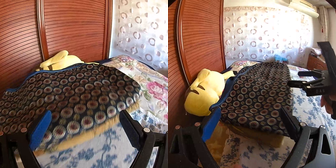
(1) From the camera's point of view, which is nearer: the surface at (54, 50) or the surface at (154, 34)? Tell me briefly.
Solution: Looks like the surface at (54, 50).
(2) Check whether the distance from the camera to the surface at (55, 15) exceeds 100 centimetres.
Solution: No
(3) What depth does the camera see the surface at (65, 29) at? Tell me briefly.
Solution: Somewhere near 73.3 centimetres.
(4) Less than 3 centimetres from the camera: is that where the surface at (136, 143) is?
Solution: No
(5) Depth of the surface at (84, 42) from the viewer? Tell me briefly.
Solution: That's 97.3 centimetres.
